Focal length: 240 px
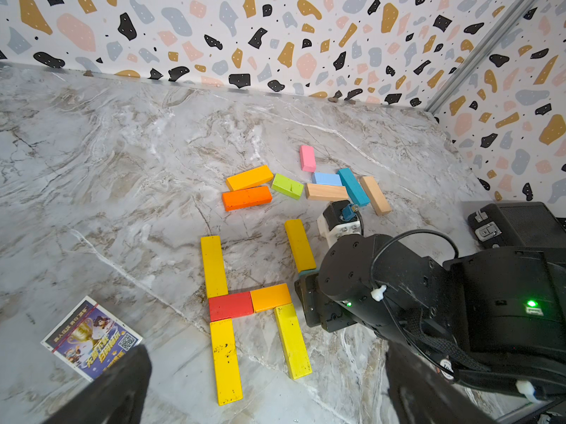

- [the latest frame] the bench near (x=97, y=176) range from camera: 0.37 metres.
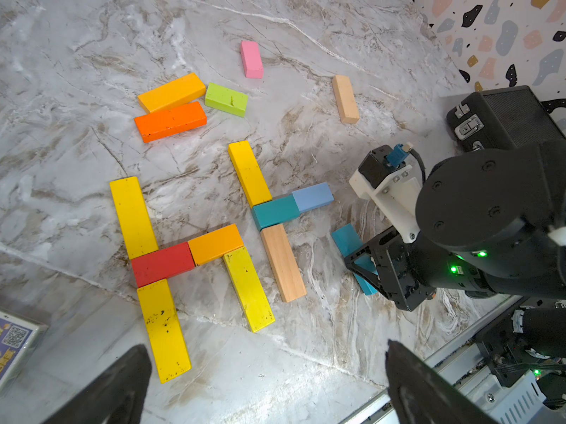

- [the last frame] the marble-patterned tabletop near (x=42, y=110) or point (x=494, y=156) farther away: The marble-patterned tabletop near (x=42, y=110).
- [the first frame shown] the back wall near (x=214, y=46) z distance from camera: 0.53 metres.
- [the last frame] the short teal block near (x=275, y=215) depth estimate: 0.31 metres.
